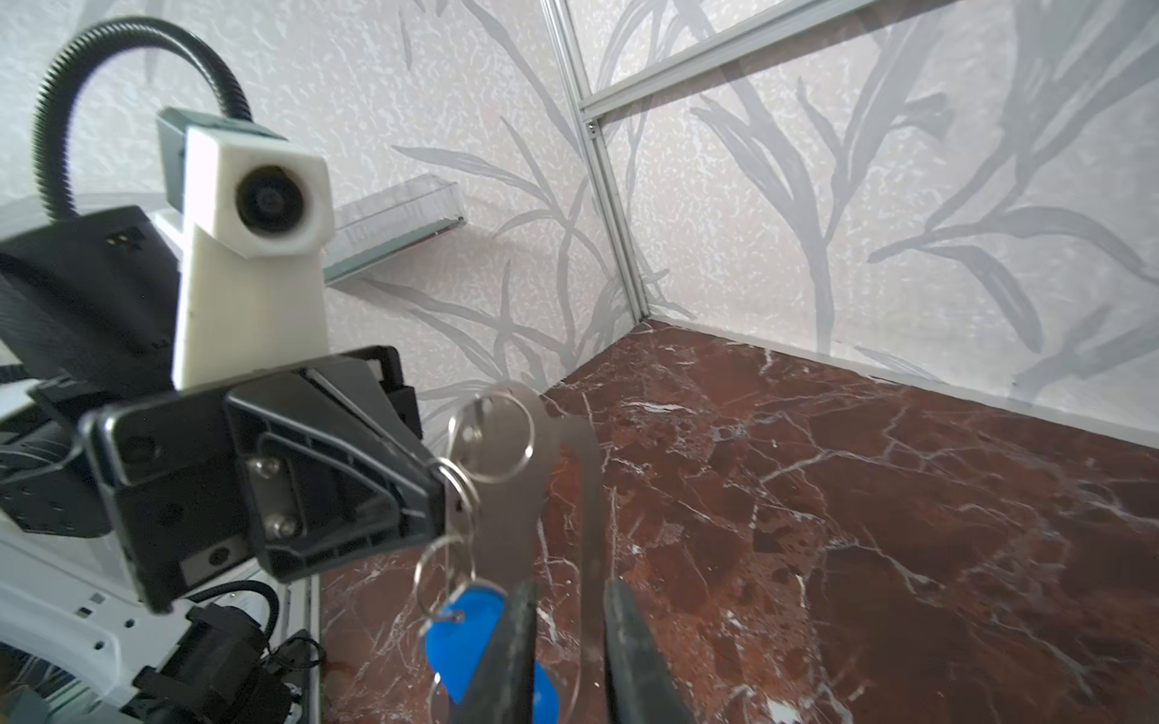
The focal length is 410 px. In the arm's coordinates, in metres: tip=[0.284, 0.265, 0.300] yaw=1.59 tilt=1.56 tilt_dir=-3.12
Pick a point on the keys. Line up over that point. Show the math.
Keys: pixel (466, 620)
Going straight down, the gripper lands: below the picture
Error right in the picture: about -0.027 m
Error up in the picture: about 0.004 m
Picture right, in the arm's axes = (cos(yaw), sin(yaw)) = (cos(1.59), sin(1.59)) = (-0.019, 1.000)
Picture up, in the arm's axes = (-sin(yaw), cos(yaw)) = (-1.000, -0.019)
Move = error right * picture right + error up * picture up = -0.027 * (-0.019, 1.000) + 0.004 * (-1.000, -0.019) = (-0.003, -0.027) m
Goal = tip + move = (0.284, 0.265) + (-0.003, -0.027) = (0.281, 0.238) m
Distance to move = sqrt((-0.003)^2 + (-0.027)^2) = 0.027 m
Lined up before moving (within 0.02 m)? 0.027 >= 0.02, so no
